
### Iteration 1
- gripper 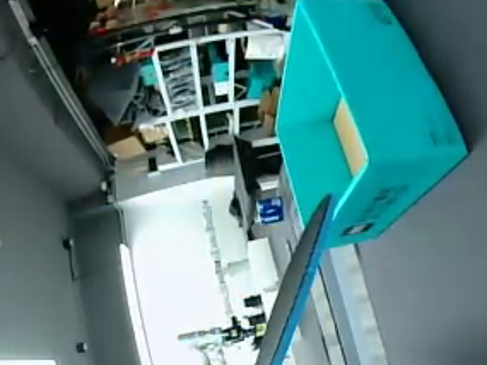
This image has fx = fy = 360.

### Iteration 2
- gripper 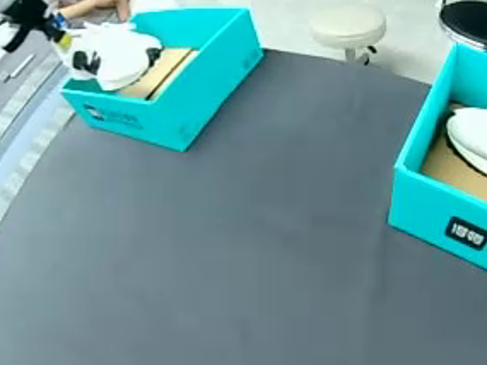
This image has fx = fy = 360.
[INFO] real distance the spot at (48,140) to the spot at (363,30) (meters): 1.19
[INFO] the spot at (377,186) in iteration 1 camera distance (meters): 0.42
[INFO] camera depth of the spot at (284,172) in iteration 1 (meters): 1.53
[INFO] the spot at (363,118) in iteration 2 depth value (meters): 0.61
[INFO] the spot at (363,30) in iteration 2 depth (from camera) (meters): 1.32
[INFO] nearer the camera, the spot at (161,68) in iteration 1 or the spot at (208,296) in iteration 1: spot at (161,68) in iteration 1
